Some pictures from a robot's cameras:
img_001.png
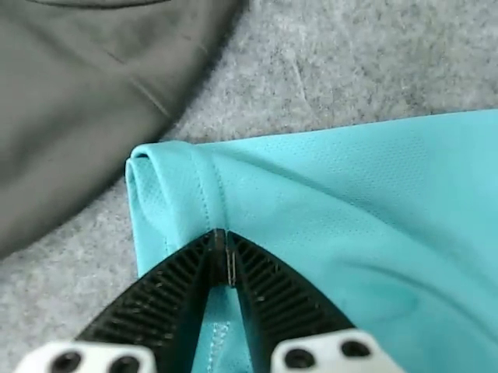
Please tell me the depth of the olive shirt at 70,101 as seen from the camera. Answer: 14.3 cm.
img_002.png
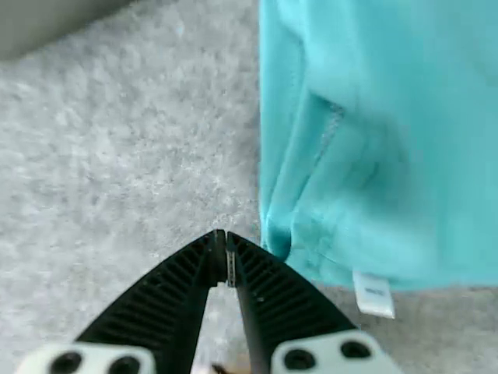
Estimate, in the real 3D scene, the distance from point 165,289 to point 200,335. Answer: 10.0 cm.
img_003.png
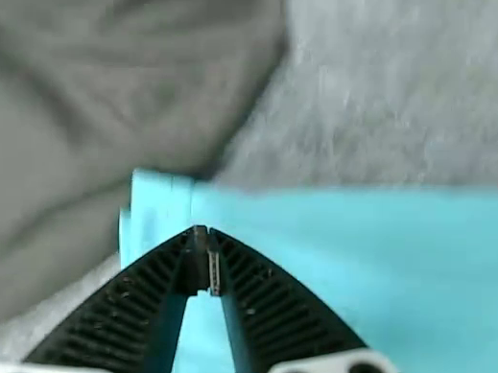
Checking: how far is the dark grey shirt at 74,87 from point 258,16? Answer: 6.6 cm.
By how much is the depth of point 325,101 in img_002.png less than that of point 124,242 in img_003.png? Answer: 3.2 cm.
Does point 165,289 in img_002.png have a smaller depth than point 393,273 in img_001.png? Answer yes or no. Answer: Yes.
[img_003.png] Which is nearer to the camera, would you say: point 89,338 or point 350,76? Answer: Point 89,338.
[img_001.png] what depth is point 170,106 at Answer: 14.4 cm.
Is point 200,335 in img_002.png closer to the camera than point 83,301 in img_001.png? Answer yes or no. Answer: No.
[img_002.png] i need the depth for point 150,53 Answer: 11.8 cm.
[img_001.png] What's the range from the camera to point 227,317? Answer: 12.5 cm.
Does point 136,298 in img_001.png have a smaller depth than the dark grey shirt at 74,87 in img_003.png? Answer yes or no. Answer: Yes.
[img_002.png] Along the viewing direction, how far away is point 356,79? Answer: 12.1 cm.
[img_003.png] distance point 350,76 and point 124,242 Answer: 9.8 cm.
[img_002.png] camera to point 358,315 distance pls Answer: 17.9 cm.
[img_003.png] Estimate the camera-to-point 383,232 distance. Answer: 16.1 cm.
